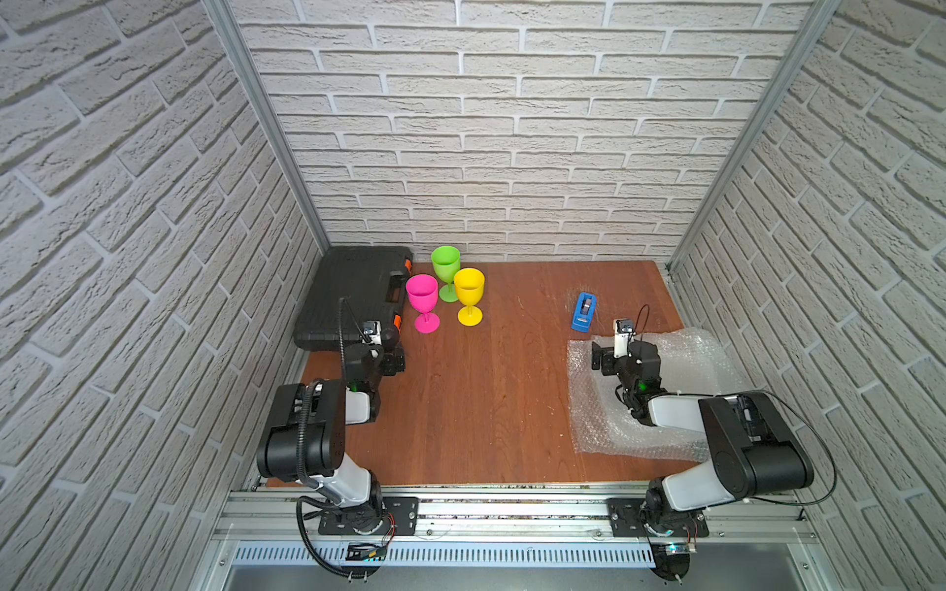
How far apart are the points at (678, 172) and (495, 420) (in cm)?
84.5
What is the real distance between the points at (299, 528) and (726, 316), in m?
1.16
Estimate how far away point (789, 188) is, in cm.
79.3
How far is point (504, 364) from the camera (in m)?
0.99
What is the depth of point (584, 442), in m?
0.85
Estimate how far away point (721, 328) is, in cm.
101.7
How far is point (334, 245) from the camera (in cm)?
120.5
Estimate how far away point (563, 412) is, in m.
0.91
